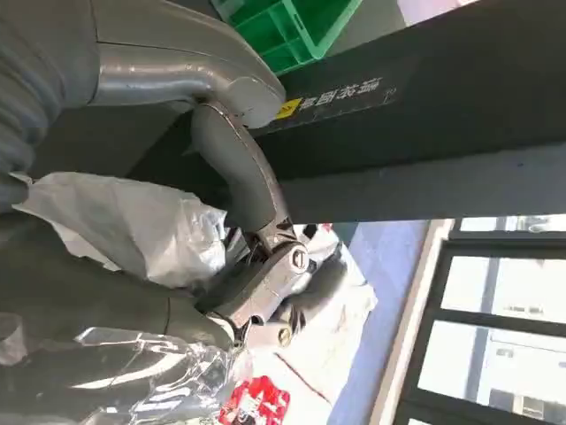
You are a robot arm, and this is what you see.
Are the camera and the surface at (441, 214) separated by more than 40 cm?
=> nope
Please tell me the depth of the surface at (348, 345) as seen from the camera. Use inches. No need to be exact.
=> The surface at (348, 345) sits about 25 in away.
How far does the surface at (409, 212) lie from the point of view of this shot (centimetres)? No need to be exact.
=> That's 17 cm.
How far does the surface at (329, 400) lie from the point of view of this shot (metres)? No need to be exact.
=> About 0.58 m from the camera.
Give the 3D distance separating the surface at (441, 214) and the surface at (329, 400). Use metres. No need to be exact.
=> It comes to 0.50 m.
